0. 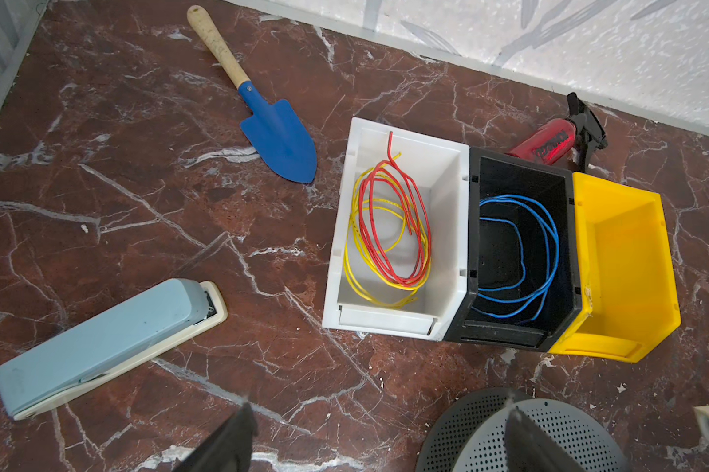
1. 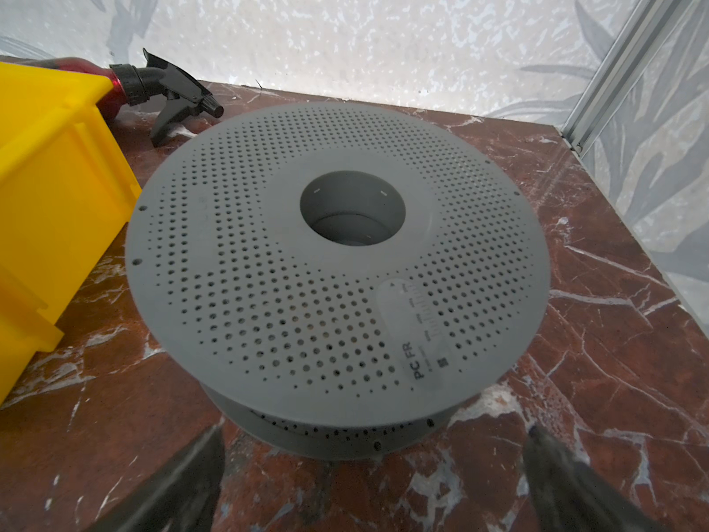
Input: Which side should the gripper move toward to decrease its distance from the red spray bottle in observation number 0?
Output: right
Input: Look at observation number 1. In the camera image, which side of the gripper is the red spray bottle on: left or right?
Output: left
